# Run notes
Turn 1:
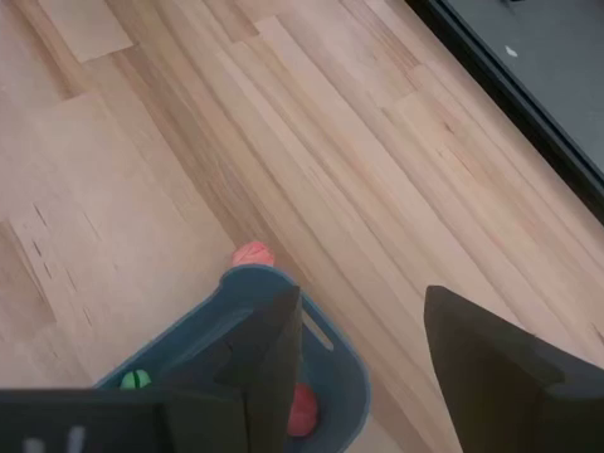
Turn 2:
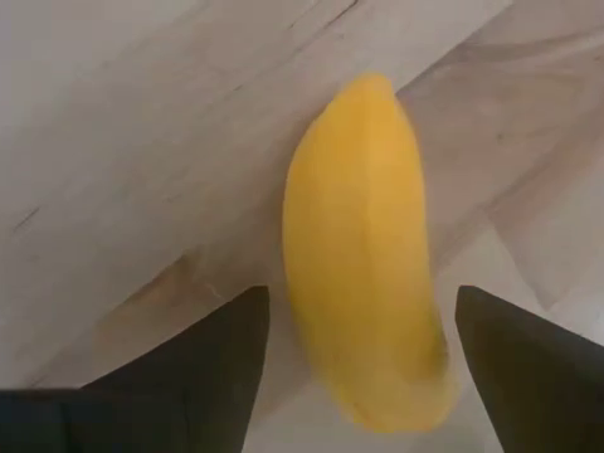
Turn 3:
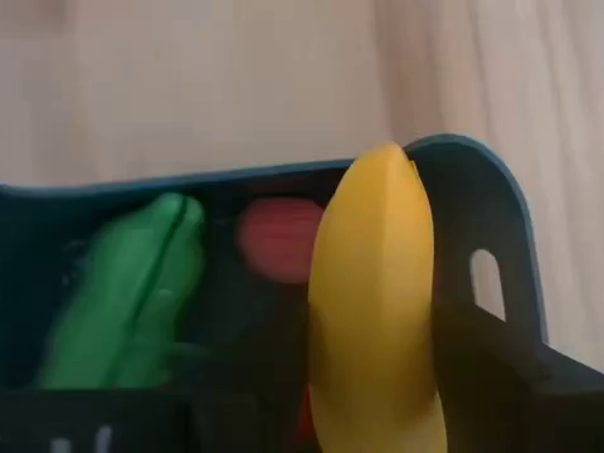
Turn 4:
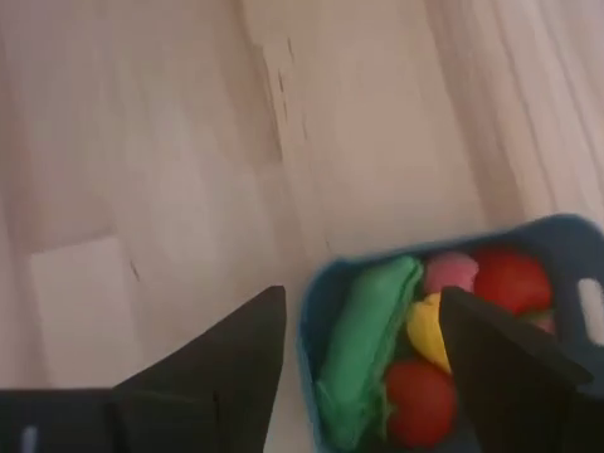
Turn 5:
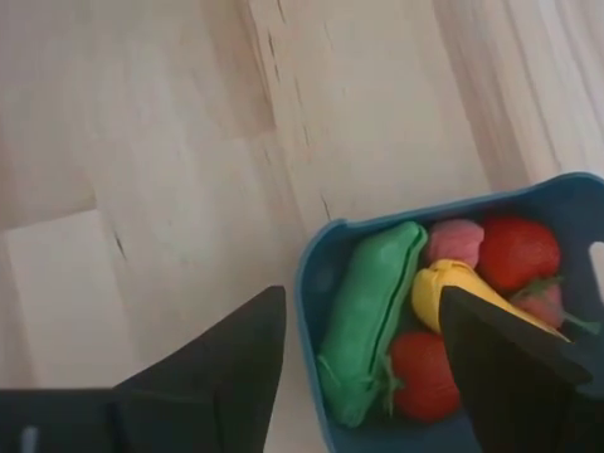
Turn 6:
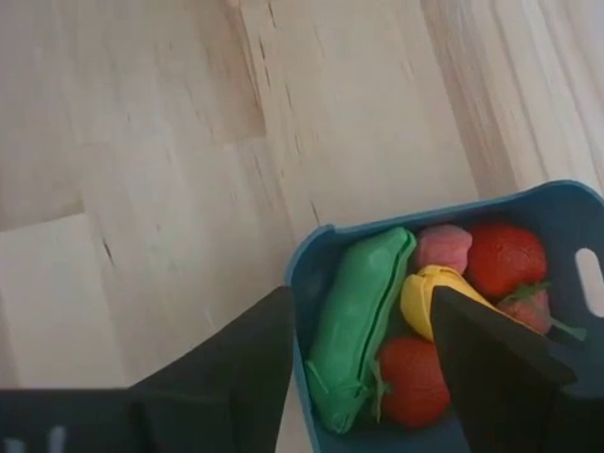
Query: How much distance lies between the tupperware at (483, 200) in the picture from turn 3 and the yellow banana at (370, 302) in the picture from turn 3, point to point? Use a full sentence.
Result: Measured in 3D, the distance from the tupperware at (483, 200) in the picture from turn 3 to the yellow banana at (370, 302) in the picture from turn 3 is 60mm.
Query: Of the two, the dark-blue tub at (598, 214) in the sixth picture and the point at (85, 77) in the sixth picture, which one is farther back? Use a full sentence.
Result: Comparing the point at (85, 77) in the sixth picture and the dark-blue tub at (598, 214) in the sixth picture, the more distant object is the point at (85, 77) in the sixth picture.
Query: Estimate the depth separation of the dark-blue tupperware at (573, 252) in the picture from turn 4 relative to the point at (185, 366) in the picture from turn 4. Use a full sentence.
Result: The depth of the dark-blue tupperware at (573, 252) in the picture from turn 4 minus the depth of the point at (185, 366) in the picture from turn 4 comes out to 126mm.
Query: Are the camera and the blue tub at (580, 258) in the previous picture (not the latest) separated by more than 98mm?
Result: Yes.
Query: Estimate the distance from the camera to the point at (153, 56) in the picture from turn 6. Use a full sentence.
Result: The scene depth at the point at (153, 56) in the picture from turn 6 is 210mm.
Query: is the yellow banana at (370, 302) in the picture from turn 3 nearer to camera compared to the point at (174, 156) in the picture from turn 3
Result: Yes.
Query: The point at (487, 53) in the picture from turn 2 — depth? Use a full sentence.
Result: The camera is separated from the point at (487, 53) in the picture from turn 2 by 118mm.
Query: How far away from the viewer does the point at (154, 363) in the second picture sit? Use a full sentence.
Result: The camera sees the point at (154, 363) in the second picture at a depth of 66mm.
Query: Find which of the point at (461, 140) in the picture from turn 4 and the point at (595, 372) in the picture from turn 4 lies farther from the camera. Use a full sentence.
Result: Depth comparison of the point at (461, 140) in the picture from turn 4 and the point at (595, 372) in the picture from turn 4: the farther is the point at (461, 140) in the picture from turn 4.
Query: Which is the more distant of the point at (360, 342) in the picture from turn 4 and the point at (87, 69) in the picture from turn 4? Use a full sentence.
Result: In terms of distance to the camera, between the point at (360, 342) in the picture from turn 4 and the point at (87, 69) in the picture from turn 4 the larger belongs to the point at (87, 69) in the picture from turn 4.
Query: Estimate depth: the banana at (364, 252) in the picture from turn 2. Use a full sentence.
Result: The range from the camera to the banana at (364, 252) in the picture from turn 2 is 83mm.
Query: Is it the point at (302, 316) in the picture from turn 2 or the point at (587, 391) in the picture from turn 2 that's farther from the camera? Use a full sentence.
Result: Out of the point at (302, 316) in the picture from turn 2 and the point at (587, 391) in the picture from turn 2, the one further from the camera is the point at (302, 316) in the picture from turn 2.
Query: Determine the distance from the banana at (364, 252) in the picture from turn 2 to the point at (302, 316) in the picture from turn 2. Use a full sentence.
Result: Between the banana at (364, 252) in the picture from turn 2 and the point at (302, 316) in the picture from turn 2, the distance is 22mm.
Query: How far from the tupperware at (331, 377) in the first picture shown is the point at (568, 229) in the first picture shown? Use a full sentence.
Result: The estimated distance from the tupperware at (331, 377) in the first picture shown to the point at (568, 229) in the first picture shown is 247mm.
